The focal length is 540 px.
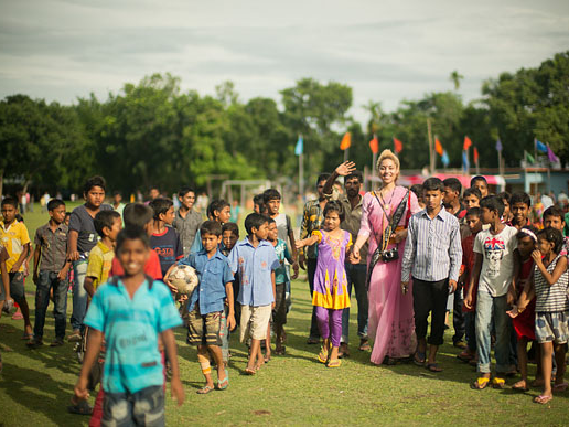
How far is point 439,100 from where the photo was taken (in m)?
71.6

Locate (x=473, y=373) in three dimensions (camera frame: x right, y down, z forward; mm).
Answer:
(2286, 1934, 6454)

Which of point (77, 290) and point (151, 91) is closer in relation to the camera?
point (77, 290)

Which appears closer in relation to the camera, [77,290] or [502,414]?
[502,414]

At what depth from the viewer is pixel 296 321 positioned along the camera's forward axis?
31.5 feet

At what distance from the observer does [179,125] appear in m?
62.9

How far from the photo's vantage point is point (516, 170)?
49.7 metres

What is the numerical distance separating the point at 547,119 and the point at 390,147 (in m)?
26.5

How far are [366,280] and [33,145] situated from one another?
5996cm

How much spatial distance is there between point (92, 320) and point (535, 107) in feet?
195

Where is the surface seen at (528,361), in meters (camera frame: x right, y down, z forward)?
(3.17, 1.92, 6.90)

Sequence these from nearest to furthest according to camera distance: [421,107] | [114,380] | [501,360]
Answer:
[114,380]
[501,360]
[421,107]

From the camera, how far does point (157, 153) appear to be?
63.1 metres

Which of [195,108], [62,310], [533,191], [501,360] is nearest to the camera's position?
[501,360]

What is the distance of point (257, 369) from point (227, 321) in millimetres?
914

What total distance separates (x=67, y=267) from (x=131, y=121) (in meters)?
57.8

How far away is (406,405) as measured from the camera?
17.5 feet

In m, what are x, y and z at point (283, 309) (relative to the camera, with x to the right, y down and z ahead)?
(-0.01, 1.30, 7.35)

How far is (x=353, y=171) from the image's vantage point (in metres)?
7.84

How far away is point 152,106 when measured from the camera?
62.2 meters

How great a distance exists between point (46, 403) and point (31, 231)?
2282 centimetres

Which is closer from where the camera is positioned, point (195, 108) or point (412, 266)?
point (412, 266)

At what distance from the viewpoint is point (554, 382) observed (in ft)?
19.0
